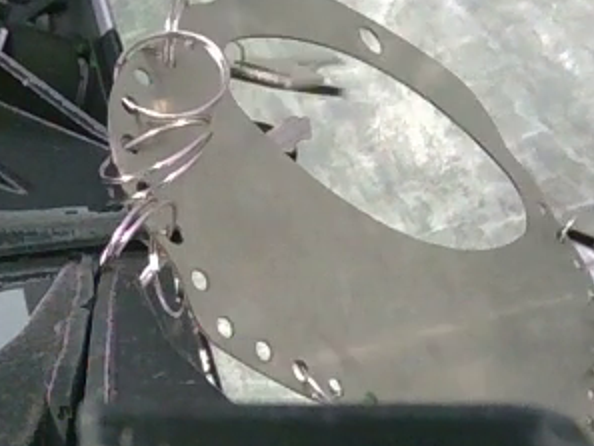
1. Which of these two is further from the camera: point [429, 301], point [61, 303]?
point [429, 301]
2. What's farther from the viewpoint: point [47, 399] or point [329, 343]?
The more distant is point [329, 343].
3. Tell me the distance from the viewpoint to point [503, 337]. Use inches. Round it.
The camera is 9 inches from point [503, 337].
